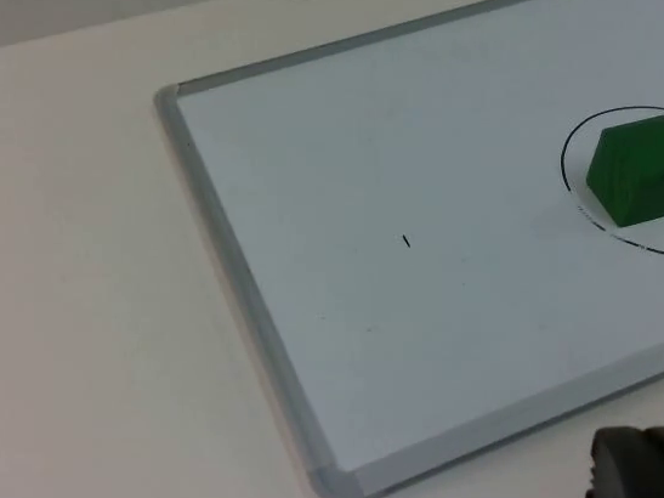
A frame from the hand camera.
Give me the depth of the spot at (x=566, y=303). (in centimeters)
approx. 46.5 centimeters
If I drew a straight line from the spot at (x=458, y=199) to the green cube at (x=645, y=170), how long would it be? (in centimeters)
approx. 12.3 centimeters
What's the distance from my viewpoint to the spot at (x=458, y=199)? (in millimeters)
approx. 530 millimeters
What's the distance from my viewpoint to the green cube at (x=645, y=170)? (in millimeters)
approx. 474 millimeters
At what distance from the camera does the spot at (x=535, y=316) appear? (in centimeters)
approx. 46.0 centimeters
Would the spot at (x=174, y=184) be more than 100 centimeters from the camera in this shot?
no
